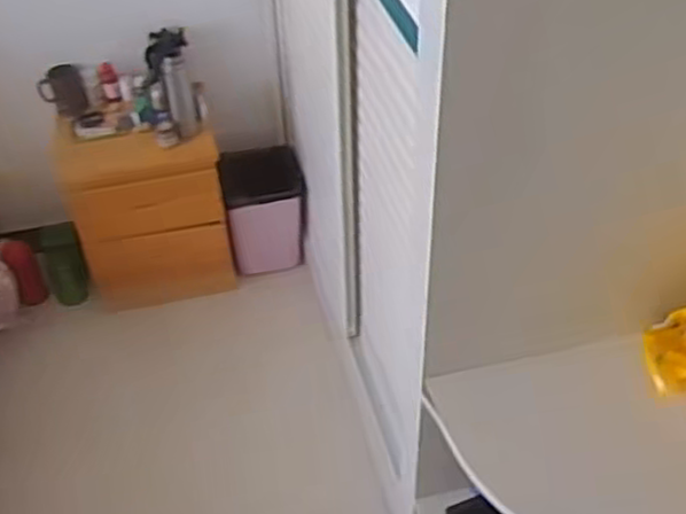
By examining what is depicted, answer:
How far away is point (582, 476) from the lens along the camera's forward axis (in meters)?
1.058

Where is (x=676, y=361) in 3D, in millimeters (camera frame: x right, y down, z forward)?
(480, 153, 1176)

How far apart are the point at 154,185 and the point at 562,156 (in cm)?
132.2

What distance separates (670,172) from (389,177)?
31.10 inches

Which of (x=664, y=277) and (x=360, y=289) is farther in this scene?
(x=360, y=289)

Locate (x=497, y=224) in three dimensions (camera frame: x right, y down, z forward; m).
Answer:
(0.178, -0.036, 0.957)

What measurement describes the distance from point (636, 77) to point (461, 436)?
494 mm

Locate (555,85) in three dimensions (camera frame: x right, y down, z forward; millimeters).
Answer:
(236, -189, 938)

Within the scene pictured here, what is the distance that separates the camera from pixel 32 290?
2.283 meters

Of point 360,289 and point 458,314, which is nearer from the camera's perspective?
point 458,314

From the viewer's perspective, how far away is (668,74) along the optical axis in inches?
37.41

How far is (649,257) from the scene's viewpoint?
0.996 metres

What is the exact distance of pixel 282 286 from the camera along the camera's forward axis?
7.654 ft

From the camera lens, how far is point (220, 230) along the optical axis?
215.7 cm

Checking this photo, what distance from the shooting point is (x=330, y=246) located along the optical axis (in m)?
2.184

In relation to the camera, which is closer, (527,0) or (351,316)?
(527,0)

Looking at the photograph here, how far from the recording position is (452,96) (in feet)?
3.018

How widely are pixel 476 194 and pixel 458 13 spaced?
19.6cm

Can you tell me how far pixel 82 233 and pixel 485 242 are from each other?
132.0 centimetres

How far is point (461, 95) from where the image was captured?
3.023 feet

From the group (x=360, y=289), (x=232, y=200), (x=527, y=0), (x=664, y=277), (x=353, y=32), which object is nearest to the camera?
(x=527, y=0)

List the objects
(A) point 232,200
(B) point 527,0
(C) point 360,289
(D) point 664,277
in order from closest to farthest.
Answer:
(B) point 527,0
(D) point 664,277
(C) point 360,289
(A) point 232,200

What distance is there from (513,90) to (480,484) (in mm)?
508
